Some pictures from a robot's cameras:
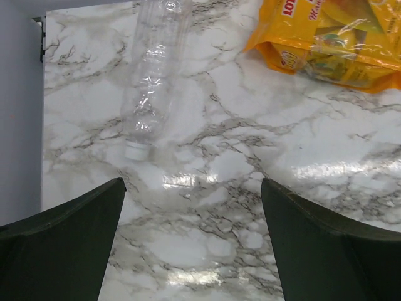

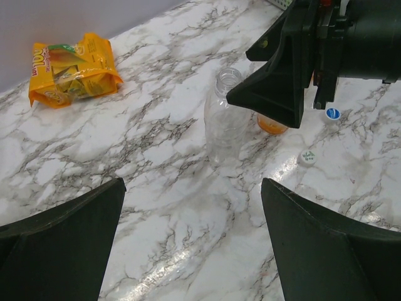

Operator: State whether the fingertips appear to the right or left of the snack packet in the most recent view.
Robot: right
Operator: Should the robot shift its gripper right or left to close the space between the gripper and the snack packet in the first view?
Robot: right
